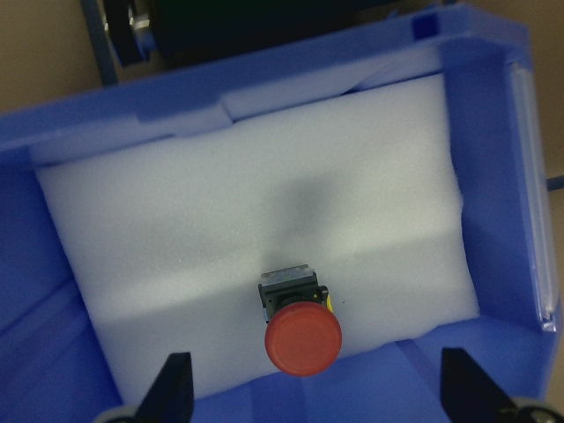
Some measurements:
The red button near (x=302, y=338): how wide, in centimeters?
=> 3.7 cm
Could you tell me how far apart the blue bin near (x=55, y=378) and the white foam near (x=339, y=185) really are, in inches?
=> 7.9 in
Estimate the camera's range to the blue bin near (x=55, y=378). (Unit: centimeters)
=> 22.8 cm
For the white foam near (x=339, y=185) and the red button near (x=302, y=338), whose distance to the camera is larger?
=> the white foam
